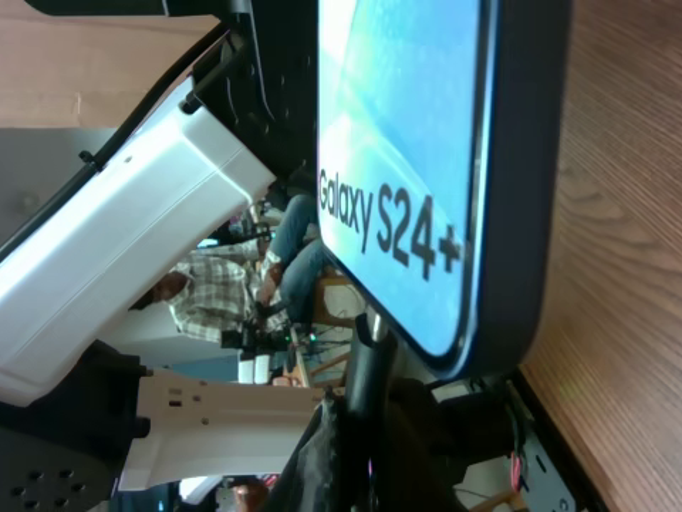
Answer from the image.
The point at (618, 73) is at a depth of 12.5 in.
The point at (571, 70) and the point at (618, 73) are 1.9 in apart.
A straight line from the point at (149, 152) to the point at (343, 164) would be 6.1 in long.
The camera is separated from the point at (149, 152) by 8.2 in.
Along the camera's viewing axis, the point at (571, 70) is 14.2 in out.
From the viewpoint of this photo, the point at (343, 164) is 3.2 in away.
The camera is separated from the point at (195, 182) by 8.4 in.
